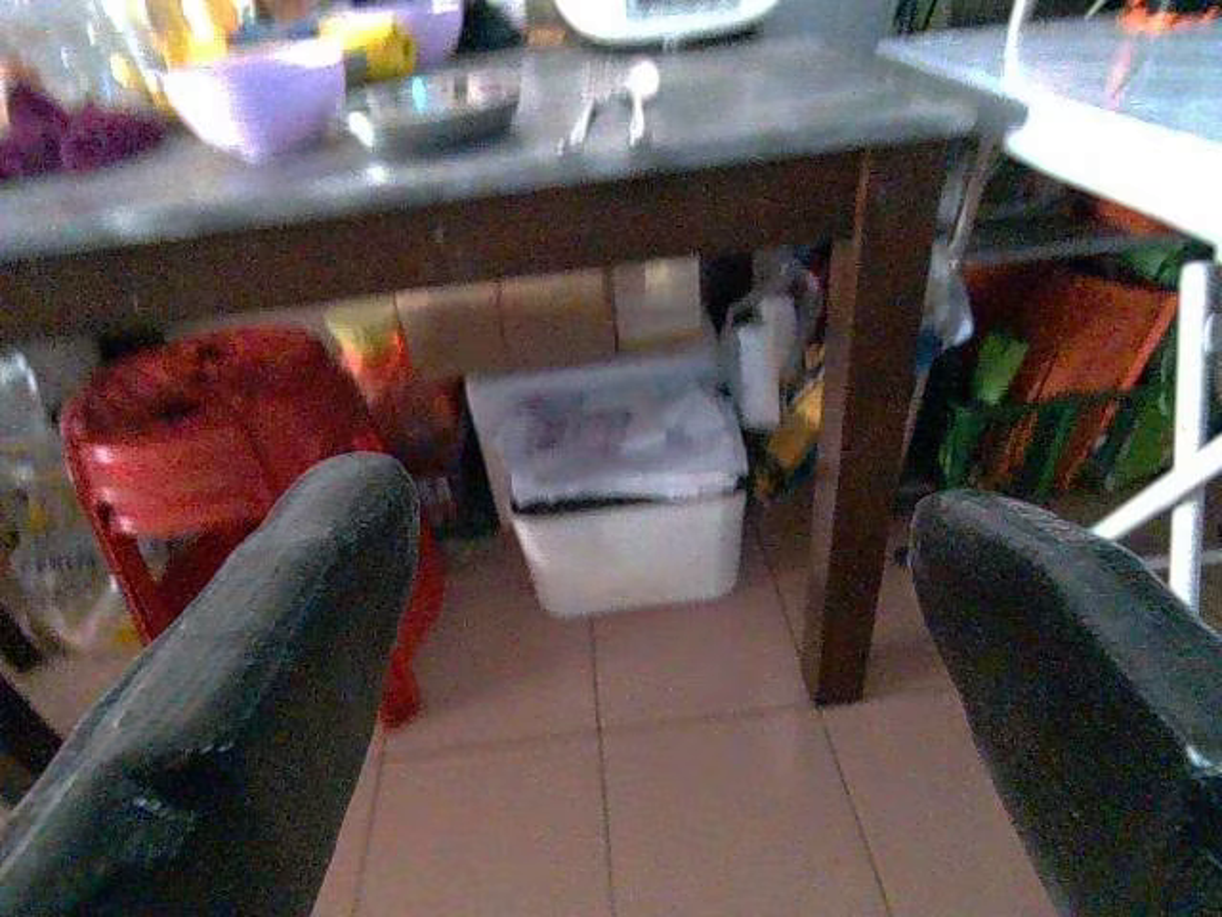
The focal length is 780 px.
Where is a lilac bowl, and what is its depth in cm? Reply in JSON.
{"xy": [260, 104], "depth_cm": 58.7}
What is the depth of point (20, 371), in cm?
109.9
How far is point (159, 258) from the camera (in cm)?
56.8
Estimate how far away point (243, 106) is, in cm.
58.4
